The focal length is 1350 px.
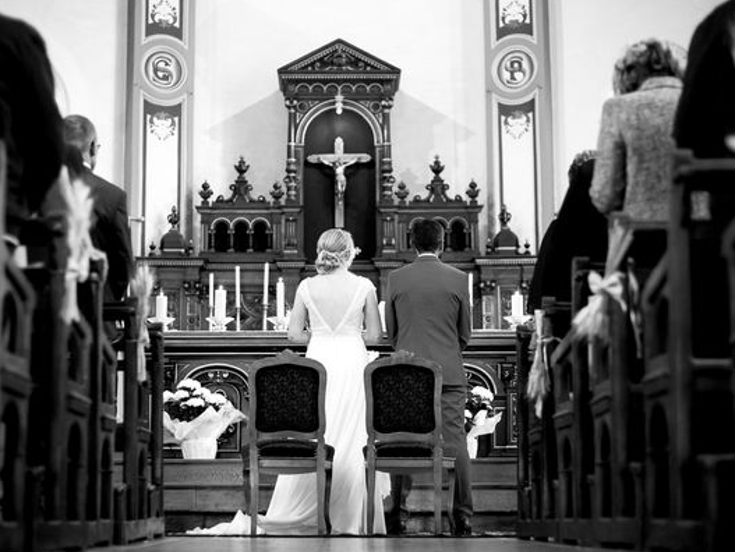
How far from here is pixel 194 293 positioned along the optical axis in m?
11.2

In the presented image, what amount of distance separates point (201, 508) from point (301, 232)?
414 cm

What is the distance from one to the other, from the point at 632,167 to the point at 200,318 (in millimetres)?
7302

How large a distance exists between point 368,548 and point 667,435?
3.81 feet

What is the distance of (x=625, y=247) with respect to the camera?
3.92 m

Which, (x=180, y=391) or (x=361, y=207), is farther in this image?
(x=361, y=207)

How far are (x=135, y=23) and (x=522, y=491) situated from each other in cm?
719

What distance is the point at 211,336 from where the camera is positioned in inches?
360

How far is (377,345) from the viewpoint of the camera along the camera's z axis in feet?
28.1

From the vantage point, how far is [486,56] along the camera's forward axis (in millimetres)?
12016

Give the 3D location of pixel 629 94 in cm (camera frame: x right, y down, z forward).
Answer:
(85, -59, 439)

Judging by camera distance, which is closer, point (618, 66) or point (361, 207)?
point (618, 66)

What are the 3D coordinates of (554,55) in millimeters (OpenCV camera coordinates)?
(1645, -1946, 11896)

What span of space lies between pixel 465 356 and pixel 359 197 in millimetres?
3058

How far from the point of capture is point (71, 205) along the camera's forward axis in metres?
4.08

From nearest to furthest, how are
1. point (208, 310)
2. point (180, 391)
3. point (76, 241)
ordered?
point (76, 241) → point (180, 391) → point (208, 310)

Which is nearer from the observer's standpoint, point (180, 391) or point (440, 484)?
point (440, 484)

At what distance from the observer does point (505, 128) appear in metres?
11.9

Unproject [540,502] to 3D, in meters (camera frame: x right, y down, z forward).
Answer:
(0.73, 0.95, 5.70)

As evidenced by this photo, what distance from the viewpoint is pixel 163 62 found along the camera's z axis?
11.9m

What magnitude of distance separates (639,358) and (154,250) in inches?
309

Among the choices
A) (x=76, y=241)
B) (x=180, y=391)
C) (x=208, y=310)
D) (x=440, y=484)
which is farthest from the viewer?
(x=208, y=310)

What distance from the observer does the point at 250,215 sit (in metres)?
11.5
